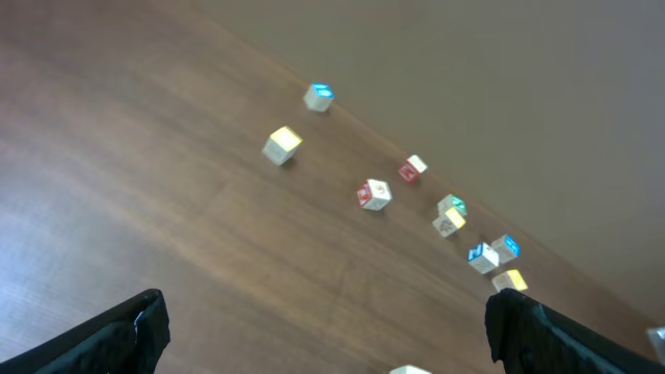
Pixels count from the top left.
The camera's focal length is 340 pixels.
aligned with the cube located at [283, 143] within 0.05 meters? No.
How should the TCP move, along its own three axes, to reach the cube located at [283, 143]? 0.062 meters left, then 0.061 meters down, then 0.321 meters forward.
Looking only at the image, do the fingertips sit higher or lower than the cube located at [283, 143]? Lower.
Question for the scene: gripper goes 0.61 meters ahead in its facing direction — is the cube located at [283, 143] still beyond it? No.
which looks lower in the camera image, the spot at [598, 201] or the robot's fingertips The robot's fingertips.
